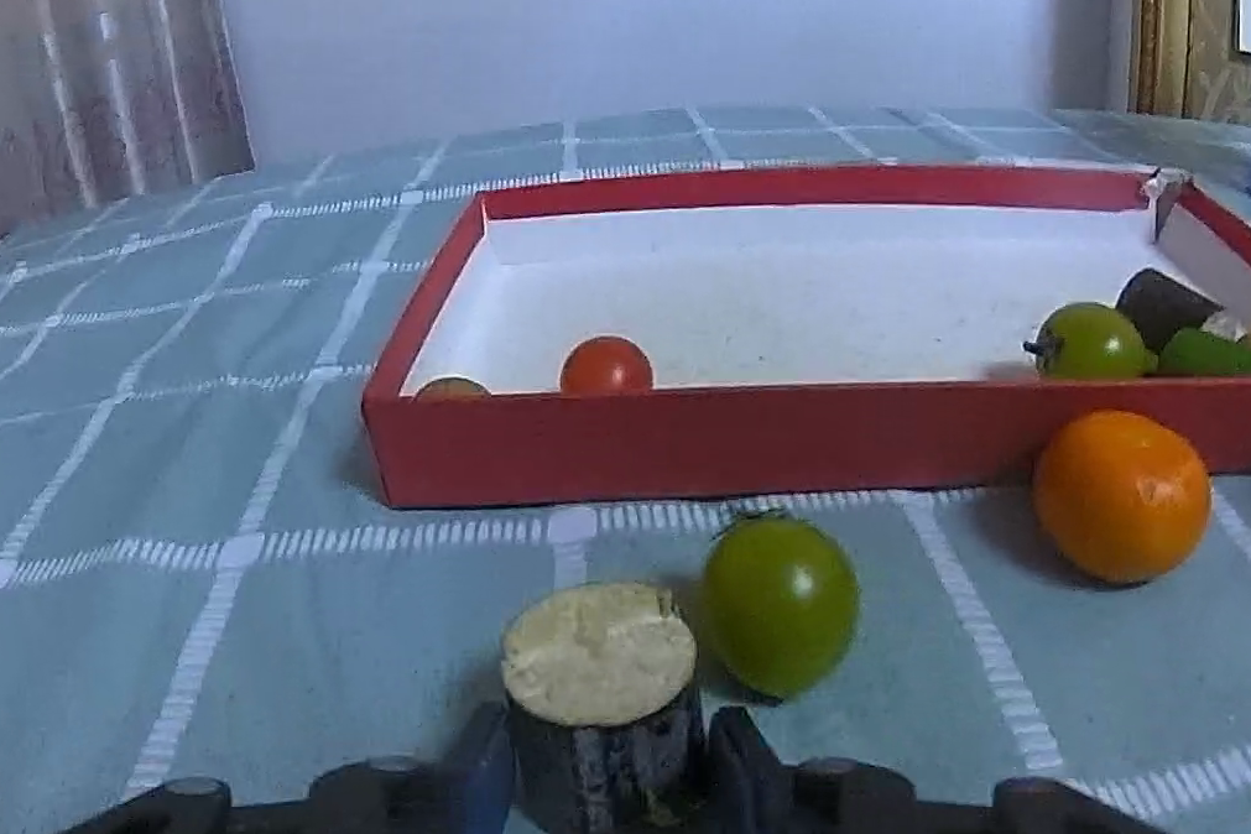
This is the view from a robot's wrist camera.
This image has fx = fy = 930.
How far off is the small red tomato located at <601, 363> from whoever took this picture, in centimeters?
25.4 cm.
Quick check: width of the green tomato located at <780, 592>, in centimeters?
3.2 cm.
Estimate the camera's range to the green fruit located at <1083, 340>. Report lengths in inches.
9.5 in.
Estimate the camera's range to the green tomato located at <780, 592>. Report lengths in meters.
0.166 m.
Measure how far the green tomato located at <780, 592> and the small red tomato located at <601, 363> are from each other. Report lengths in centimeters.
10.9 cm.
